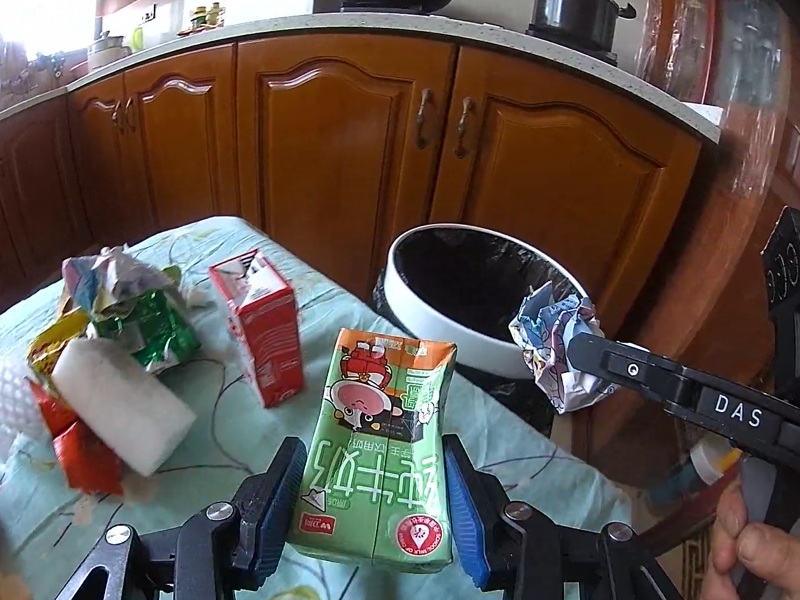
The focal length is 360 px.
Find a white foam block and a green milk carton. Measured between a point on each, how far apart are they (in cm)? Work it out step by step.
White foam block: pixel (118, 401), depth ≈ 14.5 cm
Green milk carton: pixel (385, 436), depth ≈ 11.3 cm
Offset in the image plane ≈ 12.9 cm
Depth offset = 14.5 - 11.3 = 3.2 cm
Straight-line distance = √(offset in the image plane² + depth offset²) = √(12.9² + 3.2²) = 13.3 cm
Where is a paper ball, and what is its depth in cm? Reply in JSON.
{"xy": [555, 349], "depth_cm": 17.5}
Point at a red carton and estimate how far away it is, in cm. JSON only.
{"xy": [262, 331], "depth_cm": 17.3}
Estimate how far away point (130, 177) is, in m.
0.844
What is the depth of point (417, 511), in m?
0.094
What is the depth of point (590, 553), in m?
0.062
